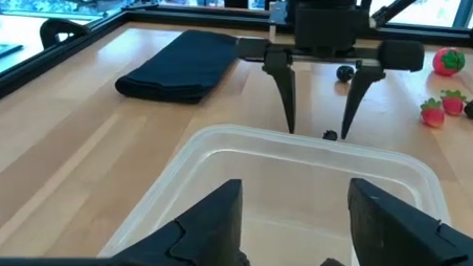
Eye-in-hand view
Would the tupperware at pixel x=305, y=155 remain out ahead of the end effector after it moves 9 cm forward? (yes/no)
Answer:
Yes.
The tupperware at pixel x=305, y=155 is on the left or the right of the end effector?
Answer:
right
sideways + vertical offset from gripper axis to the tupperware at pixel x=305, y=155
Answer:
Right: 1.7 cm and down: 3.9 cm.
